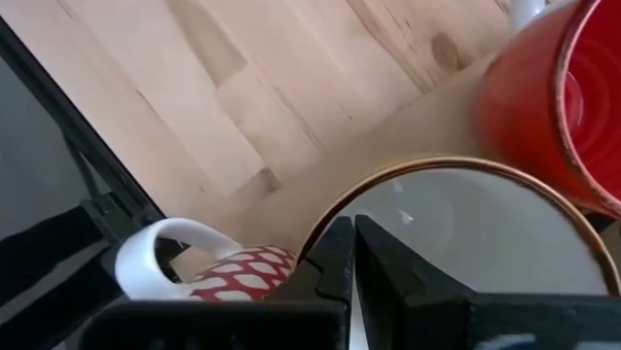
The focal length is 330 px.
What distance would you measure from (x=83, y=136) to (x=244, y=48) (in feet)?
0.504

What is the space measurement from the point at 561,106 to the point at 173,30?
261 mm

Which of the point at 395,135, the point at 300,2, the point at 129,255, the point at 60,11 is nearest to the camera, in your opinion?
the point at 129,255

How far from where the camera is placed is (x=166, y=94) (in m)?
0.266

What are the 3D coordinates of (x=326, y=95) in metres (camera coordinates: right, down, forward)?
(0.012, -0.060, 0.249)

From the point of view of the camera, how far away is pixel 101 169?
277 millimetres

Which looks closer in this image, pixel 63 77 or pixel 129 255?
pixel 129 255

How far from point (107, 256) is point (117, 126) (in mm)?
105

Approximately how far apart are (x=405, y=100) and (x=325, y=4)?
0.299 ft

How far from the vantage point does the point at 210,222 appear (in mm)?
274

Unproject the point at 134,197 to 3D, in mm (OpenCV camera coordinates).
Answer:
(-145, 18, 277)

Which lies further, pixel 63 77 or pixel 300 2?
pixel 63 77

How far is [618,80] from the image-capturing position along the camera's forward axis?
0.519ft

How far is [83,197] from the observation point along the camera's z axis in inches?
10.97

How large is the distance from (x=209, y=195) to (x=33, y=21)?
7.89 inches

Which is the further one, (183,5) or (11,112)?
(11,112)

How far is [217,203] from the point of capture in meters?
0.271

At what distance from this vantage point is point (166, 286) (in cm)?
13.0

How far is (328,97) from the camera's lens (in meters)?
0.249

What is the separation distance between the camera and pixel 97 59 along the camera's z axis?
26.9cm

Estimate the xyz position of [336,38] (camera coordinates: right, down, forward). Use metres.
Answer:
(0.019, -0.100, 0.243)

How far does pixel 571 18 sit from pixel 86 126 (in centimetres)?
31.9

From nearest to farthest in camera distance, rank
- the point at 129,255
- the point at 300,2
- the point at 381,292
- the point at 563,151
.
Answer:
the point at 381,292, the point at 563,151, the point at 129,255, the point at 300,2
